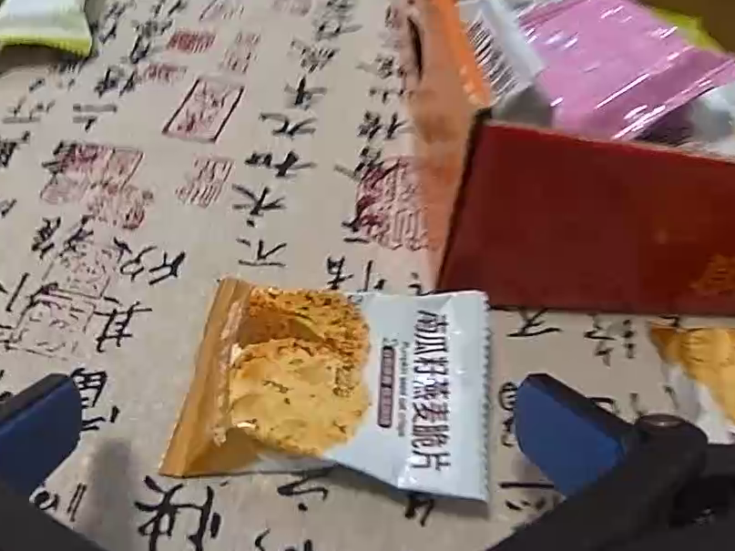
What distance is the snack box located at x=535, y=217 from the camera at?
Looks like 18.0 centimetres.

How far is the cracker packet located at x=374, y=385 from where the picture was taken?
The camera is 17.1 centimetres from the cracker packet located at x=374, y=385.

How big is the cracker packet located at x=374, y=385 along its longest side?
7.8 centimetres end to end.

